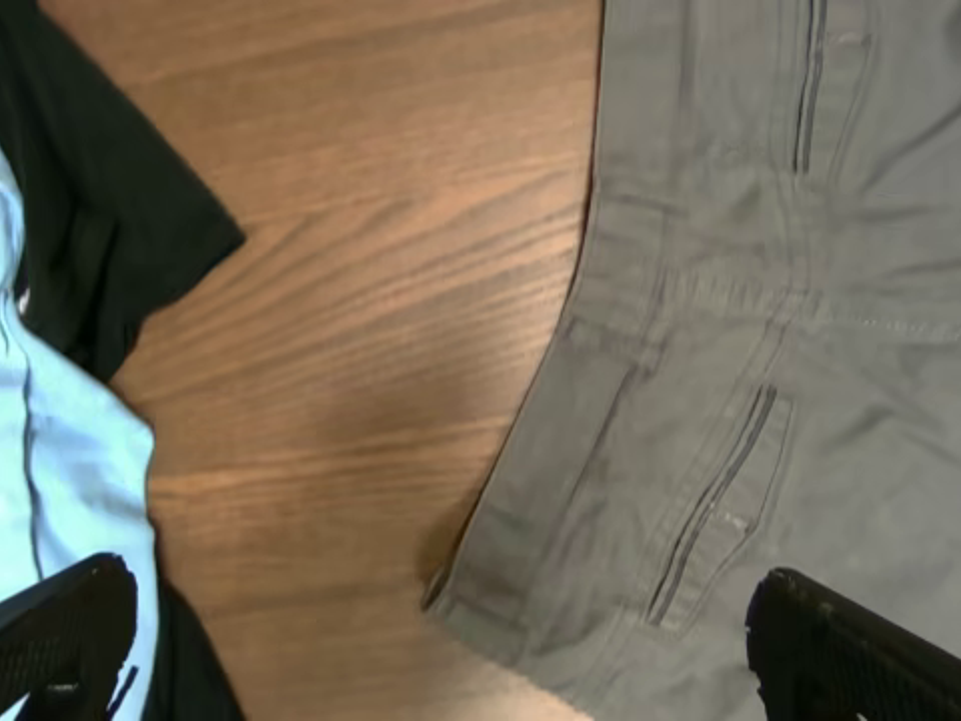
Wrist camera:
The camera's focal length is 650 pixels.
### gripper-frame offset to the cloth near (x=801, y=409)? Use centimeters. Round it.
Go 18 cm right, 9 cm down and 21 cm forward.

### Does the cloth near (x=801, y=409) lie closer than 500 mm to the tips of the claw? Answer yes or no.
Yes.

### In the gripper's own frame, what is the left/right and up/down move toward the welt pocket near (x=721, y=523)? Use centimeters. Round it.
Move 14 cm right and 14 cm down.

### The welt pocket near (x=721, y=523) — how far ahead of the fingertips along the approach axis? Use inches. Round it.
About 7 in.

